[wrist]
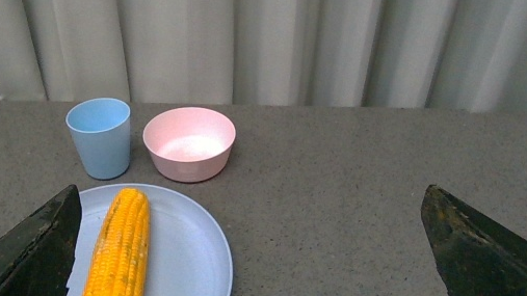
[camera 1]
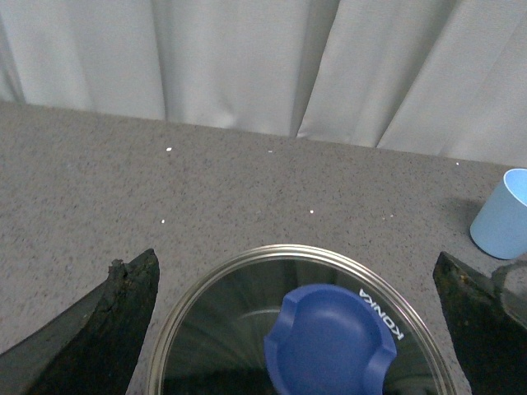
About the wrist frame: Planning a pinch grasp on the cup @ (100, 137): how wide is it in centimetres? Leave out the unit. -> 7
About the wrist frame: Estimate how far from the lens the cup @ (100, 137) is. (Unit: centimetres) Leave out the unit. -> 48
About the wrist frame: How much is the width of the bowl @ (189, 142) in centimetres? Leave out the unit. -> 11
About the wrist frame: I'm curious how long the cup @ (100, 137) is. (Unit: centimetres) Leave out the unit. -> 10
